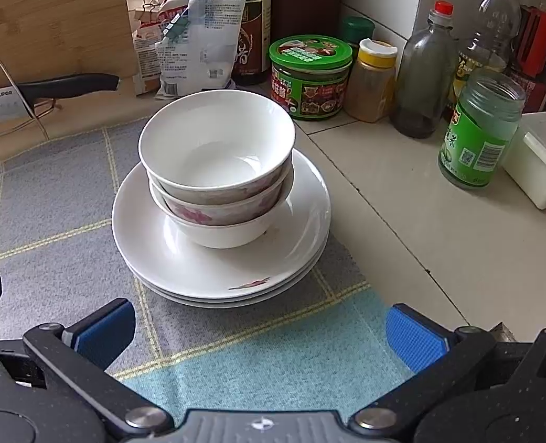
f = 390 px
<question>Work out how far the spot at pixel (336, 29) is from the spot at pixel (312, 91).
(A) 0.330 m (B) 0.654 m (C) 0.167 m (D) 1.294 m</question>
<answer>(C) 0.167 m</answer>
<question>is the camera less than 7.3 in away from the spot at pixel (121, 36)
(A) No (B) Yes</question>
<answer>(A) No</answer>
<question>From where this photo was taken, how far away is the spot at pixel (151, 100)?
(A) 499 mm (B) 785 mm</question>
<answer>(A) 499 mm</answer>
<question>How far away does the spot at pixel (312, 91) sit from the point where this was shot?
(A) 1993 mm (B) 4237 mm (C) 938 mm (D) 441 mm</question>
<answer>(D) 441 mm</answer>
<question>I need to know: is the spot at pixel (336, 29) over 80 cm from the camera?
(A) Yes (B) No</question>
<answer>(B) No</answer>
